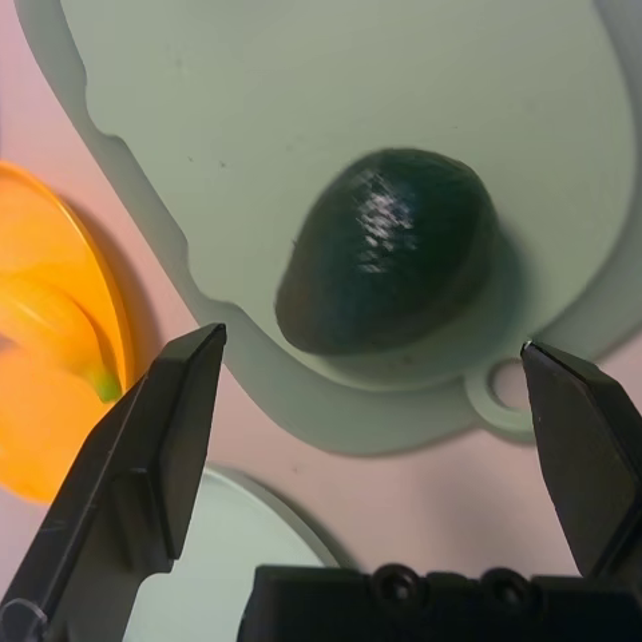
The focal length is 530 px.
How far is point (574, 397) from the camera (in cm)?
10.0
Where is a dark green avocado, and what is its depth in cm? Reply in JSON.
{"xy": [392, 248], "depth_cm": 14.0}
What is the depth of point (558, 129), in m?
0.169
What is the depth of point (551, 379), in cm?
11.0
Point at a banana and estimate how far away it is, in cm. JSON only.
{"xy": [22, 308], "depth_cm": 27.9}
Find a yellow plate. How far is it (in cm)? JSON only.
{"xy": [22, 415], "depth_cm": 33.1}
